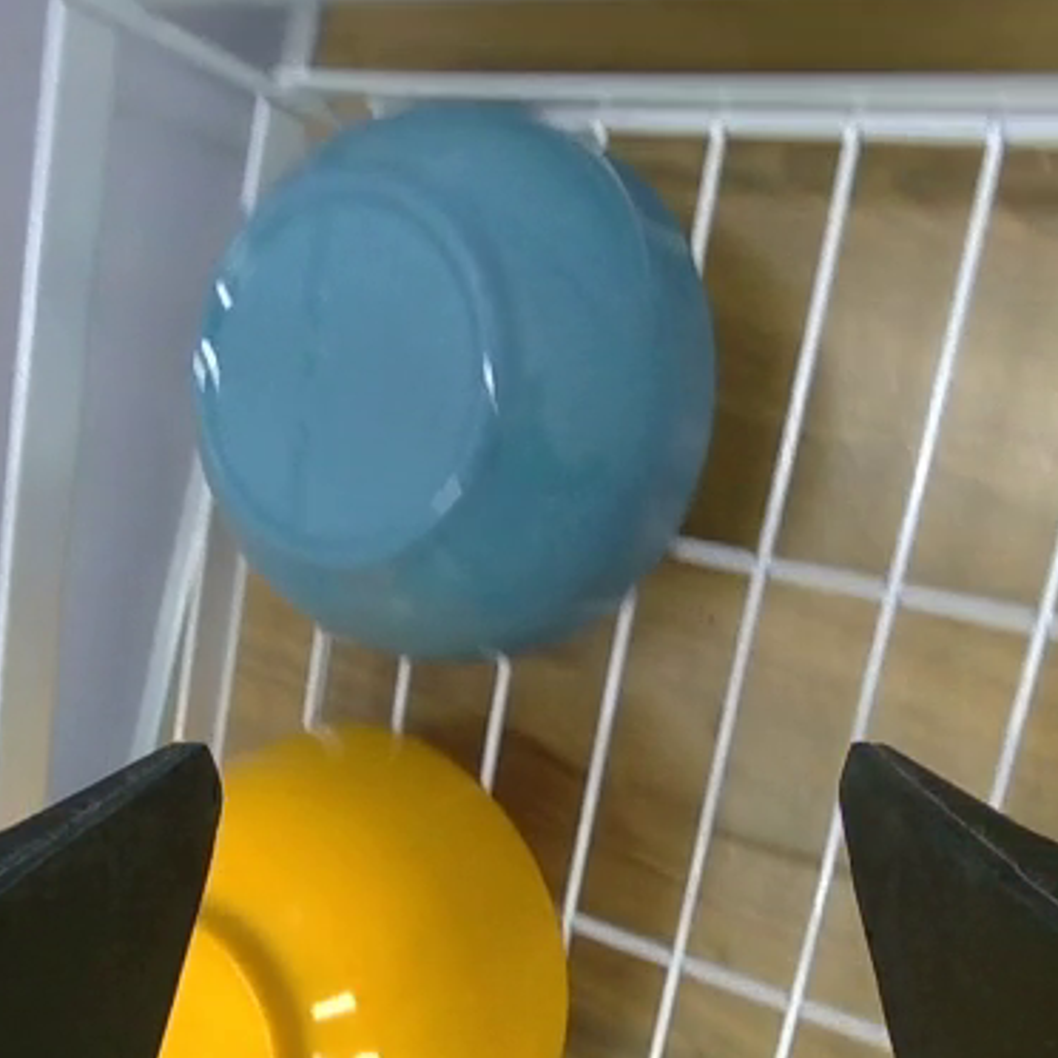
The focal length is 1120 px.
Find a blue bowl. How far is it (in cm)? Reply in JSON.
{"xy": [456, 376], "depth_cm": 19.3}
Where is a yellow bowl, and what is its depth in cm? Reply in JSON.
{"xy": [368, 1030], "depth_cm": 21.1}
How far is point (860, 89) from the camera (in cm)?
19.4
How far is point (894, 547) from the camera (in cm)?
24.9
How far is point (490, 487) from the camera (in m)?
0.196
